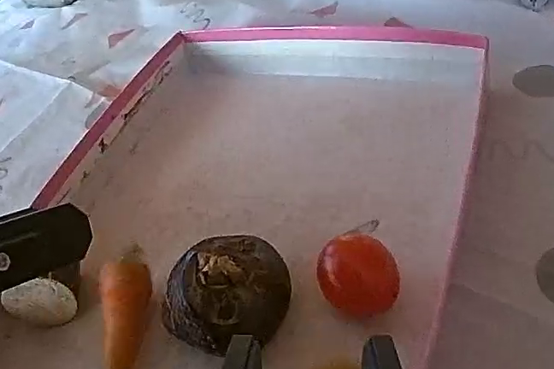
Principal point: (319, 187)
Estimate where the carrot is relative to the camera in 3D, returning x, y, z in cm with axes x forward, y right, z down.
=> (19.5, -7.3, 4.2)
